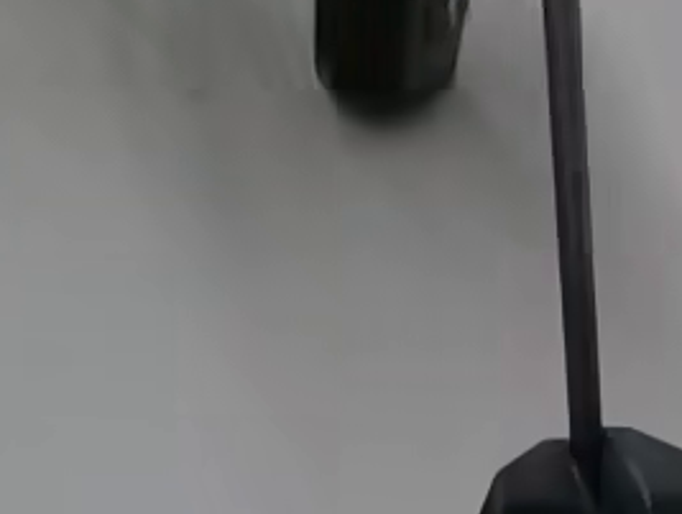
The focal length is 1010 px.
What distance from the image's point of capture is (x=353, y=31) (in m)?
0.243

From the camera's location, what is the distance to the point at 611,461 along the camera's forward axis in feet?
0.273

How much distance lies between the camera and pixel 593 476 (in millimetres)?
85

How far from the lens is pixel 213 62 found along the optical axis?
0.920 ft

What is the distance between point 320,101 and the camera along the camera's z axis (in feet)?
0.893
